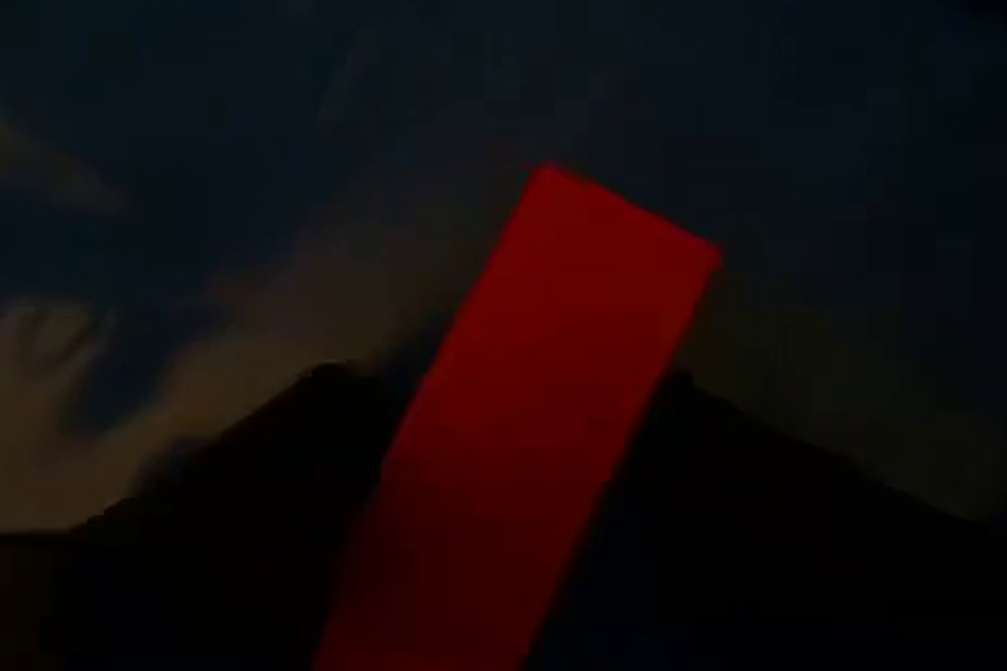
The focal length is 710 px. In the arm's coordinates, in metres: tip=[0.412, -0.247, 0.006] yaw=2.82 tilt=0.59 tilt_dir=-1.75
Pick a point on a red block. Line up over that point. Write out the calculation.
Red block: at (572, 321)
Going straight down, the gripper lands at: (489, 404)
Error right in the image ≈ 0.012 m
Error up in the image ≈ 0.011 m
Image right, in the arm's axes = (cos(yaw), sin(yaw)) = (cos(2.82), sin(2.82)) = (-0.949, 0.316)
Image up, in the arm's axes = (-sin(yaw), cos(yaw)) = (-0.316, -0.949)
Move = error right * image right + error up * image up = 0.012 * (-0.949, 0.316) + 0.011 * (-0.316, -0.949) = (-0.015, -0.007) m
Goal = tip + move = (0.412, -0.247) + (-0.015, -0.007) = (0.397, -0.254) m
Length of the move = sqrt((-0.015)^2 + (-0.007)^2) = 0.017 m
Lined up before moving (within 0.02 m)? 0.017 < 0.02, so yes
